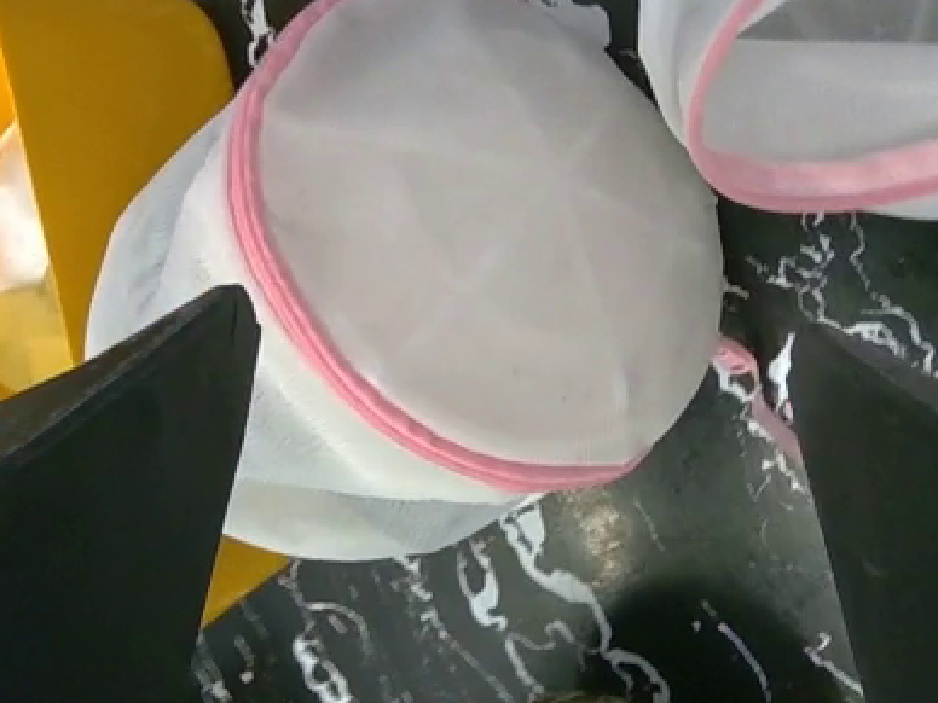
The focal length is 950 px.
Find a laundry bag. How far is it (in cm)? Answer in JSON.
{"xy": [462, 223], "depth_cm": 24.5}
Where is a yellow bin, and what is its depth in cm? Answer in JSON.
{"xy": [105, 71], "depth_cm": 38.0}
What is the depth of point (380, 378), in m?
0.228
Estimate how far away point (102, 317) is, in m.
0.309
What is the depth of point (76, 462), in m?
0.091
